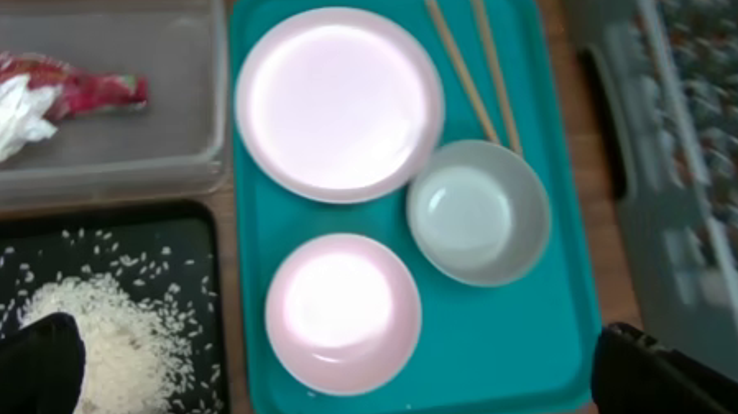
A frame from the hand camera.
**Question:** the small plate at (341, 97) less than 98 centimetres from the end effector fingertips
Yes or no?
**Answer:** Yes.

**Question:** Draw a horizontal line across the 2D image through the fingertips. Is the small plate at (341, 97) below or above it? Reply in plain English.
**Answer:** The small plate at (341, 97) appears above the fingertips in the 2D image.

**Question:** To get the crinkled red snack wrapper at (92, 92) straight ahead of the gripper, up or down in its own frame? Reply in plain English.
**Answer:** In the gripper frame, pointing straight at the crinkled red snack wrapper at (92, 92) requires the gripper to move down.

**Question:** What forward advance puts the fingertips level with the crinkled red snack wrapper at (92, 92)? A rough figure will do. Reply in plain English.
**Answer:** The axial distance from the jaws to the crinkled red snack wrapper at (92, 92) is 36 centimetres.

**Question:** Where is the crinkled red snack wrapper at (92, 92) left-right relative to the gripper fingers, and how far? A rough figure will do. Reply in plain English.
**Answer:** The left/right displacement of the crinkled red snack wrapper at (92, 92) relative to the tool tip is 21 centimetres to the left.

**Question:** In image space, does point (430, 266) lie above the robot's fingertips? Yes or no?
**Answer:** Yes.

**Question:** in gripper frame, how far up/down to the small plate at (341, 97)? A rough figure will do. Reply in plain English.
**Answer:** In the gripper's own frame, the vertical correction needed to align with the small plate at (341, 97) is 10 centimetres down.

